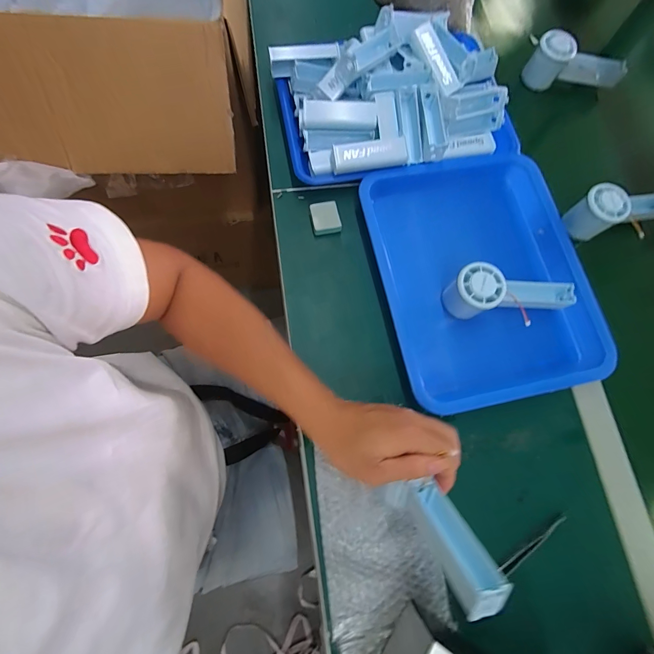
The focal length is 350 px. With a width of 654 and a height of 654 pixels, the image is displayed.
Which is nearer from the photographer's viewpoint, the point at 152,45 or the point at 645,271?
the point at 152,45

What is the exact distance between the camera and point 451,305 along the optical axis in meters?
0.46

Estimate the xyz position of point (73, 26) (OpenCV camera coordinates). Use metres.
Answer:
(-0.314, -0.373, 0.429)

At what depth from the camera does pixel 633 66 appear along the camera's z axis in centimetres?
123.1

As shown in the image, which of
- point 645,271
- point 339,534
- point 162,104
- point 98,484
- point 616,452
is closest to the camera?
point 98,484

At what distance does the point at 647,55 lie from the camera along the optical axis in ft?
3.95

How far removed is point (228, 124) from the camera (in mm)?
513

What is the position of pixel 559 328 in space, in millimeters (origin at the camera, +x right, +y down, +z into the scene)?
(301, 2, 448)

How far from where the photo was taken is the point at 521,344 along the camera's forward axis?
0.46 m

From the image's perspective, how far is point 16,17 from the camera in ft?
1.37

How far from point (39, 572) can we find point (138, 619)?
125 millimetres

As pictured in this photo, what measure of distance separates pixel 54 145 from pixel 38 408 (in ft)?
1.74

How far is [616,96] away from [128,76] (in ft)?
5.66

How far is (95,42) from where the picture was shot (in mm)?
444

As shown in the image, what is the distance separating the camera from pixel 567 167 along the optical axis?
5.166 feet

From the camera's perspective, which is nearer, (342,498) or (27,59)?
(342,498)

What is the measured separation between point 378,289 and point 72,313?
0.37m

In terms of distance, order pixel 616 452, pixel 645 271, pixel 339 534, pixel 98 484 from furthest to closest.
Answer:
pixel 645 271 → pixel 616 452 → pixel 339 534 → pixel 98 484

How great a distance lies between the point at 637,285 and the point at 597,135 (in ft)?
2.33

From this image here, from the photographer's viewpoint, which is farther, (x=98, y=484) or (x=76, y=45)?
(x=76, y=45)

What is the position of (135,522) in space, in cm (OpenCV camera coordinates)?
(-15.8, 16.1, 28.5)

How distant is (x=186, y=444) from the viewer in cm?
36.3

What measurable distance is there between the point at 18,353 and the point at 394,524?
1.237 feet
